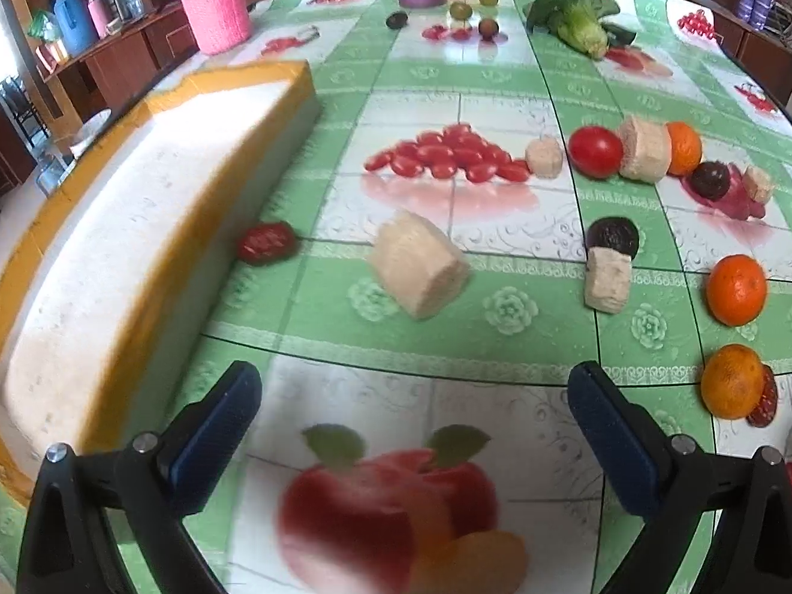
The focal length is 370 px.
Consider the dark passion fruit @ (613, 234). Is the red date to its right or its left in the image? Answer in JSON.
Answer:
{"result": "left"}
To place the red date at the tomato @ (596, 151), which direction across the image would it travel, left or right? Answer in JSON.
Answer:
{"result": "right"}
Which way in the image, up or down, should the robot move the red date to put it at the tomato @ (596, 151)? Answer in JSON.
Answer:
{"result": "up"}
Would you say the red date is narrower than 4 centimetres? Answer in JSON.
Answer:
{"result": true}
